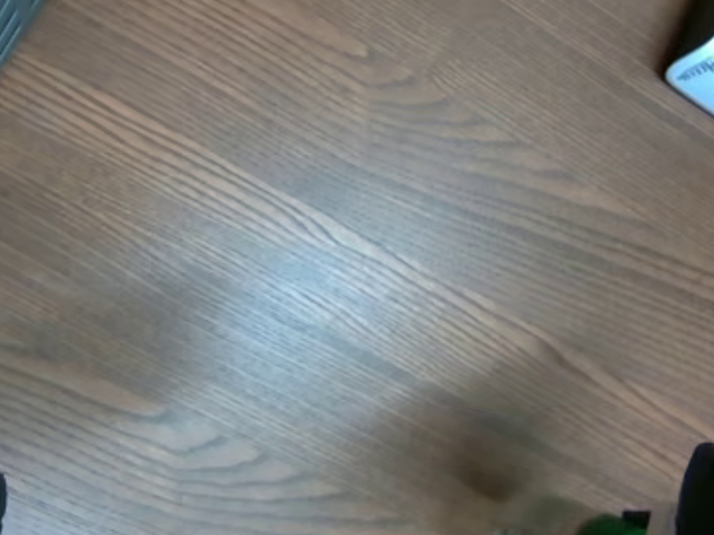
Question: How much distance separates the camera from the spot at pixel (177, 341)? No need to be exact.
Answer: 0.40 meters

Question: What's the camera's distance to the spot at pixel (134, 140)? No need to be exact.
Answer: 0.40 meters

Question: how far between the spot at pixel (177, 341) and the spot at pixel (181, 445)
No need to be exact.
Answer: 0.07 meters

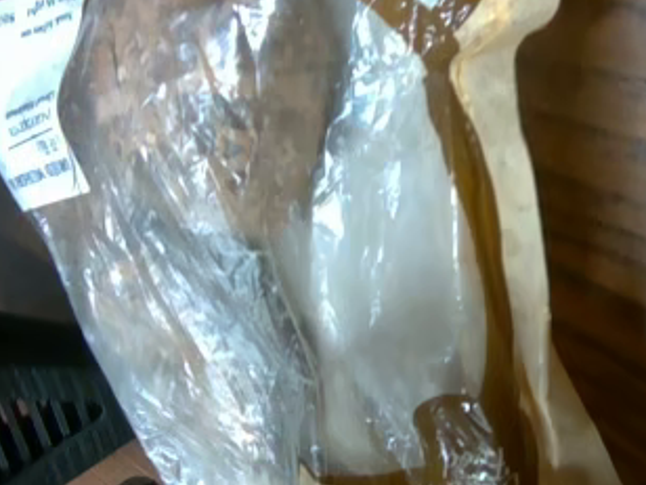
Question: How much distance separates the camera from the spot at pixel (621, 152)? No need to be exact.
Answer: 0.09 meters

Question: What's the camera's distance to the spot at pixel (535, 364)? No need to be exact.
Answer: 0.10 meters

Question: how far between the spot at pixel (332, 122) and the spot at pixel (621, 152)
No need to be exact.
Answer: 0.04 meters

